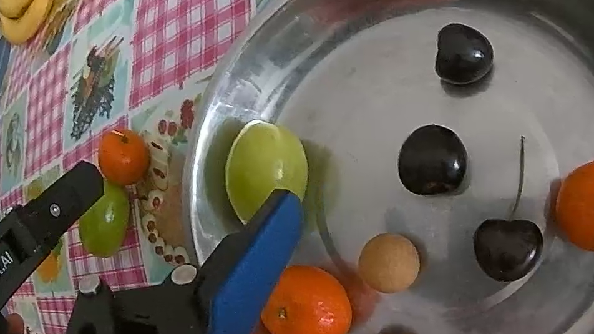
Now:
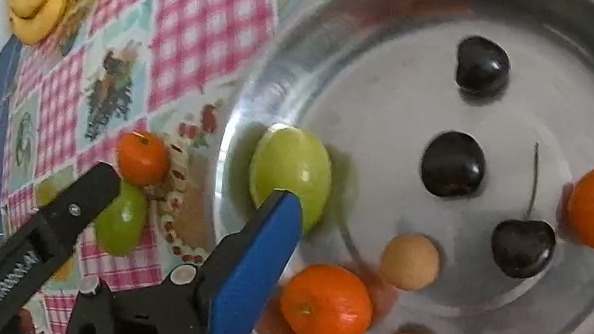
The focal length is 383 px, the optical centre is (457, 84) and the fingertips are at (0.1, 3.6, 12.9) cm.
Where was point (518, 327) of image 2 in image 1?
[506, 330]
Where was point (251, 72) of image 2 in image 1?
[226, 66]
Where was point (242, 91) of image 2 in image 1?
[217, 86]
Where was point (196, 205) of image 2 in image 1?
[176, 204]
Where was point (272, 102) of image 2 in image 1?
[248, 96]
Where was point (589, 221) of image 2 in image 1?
[577, 219]
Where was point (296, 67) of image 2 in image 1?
[273, 60]
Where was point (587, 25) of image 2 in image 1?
[576, 12]
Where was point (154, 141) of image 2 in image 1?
[134, 140]
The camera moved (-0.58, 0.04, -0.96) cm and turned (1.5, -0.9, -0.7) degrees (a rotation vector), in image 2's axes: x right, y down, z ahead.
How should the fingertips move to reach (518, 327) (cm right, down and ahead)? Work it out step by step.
Same point in image 1: (506, 330)
Lens distortion: noticeable, but triangulation still works here
Corrected for the turn = (506, 330) rotated by (-1.5, 0.9, 0.7) degrees = (510, 346)
Shift in y = 346 - 327 = 19 px
Pixels from centre = 346 - 84 = 262 px
Depth = (focal length * move down - pixels from centre * move ahead) / shift = (383 * 0.04 - 262 * (-0.96)) / 19 = (15.32 - (-251.52)) / 19 = 266.84 / 19 = 14.0 cm
Right of the camera: about 2.6 cm
Down from the camera: about 10.5 cm
Offset = (right, down, depth) - fingertips = (2.6, 10.5, 14.0) - (0.1, 3.6, 12.9) = (2.5, 6.9, 1.1) cm
Between the fingers? no
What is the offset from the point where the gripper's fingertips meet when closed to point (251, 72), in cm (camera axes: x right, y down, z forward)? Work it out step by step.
Same point in image 1: (226, 66)
Lens distortion: too large to triangulate
Depth: about 17.3 cm
Right of the camera: about -10.4 cm
Down from the camera: about -0.6 cm
Offset = (right, down, depth) - fingertips = (-10.4, -0.6, 17.3) - (0.1, 3.6, 12.9) = (-10.5, -4.2, 4.4) cm
Between the fingers? no
